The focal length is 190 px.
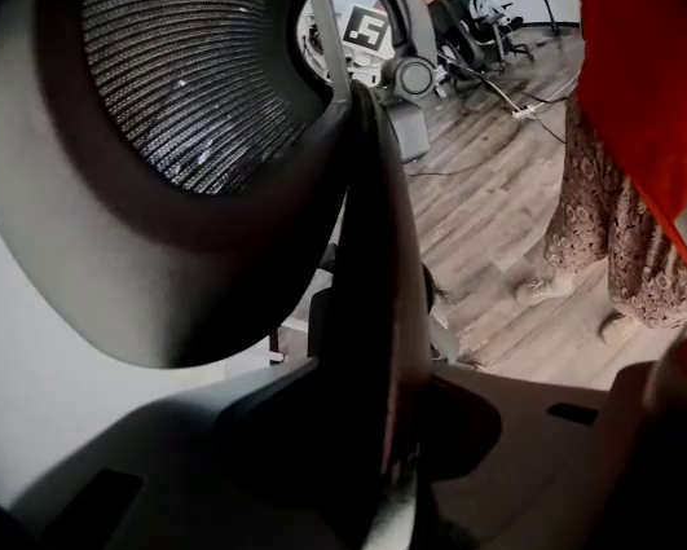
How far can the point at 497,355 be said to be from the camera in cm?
67.0

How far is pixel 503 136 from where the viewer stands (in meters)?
0.985

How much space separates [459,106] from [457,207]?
145.3cm

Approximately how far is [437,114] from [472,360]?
93.71 inches

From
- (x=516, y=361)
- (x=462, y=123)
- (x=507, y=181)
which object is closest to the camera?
(x=516, y=361)

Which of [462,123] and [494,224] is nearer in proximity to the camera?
[494,224]

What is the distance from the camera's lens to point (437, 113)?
1624mm

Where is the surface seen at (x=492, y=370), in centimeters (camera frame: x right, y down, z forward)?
(62.6, 41.9, 66.1)

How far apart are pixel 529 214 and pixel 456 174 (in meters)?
0.628

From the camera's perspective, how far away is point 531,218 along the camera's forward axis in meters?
0.739

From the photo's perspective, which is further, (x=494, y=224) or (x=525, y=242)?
(x=494, y=224)

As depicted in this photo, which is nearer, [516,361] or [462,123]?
[516,361]

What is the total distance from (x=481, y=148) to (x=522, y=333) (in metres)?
1.326

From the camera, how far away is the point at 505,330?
68.3 cm

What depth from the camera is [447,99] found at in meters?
1.624

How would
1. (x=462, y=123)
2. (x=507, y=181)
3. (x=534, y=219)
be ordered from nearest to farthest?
1. (x=534, y=219)
2. (x=507, y=181)
3. (x=462, y=123)

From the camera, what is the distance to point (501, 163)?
0.950m

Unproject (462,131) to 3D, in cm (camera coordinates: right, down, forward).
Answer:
(103.2, -125.9, 128.6)

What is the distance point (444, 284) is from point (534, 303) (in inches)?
17.95

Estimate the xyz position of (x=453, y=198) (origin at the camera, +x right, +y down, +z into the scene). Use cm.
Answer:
(72.8, -50.6, 112.8)

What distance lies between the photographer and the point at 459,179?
3.762 feet

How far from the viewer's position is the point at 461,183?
1125 millimetres

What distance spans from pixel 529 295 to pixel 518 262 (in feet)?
0.578
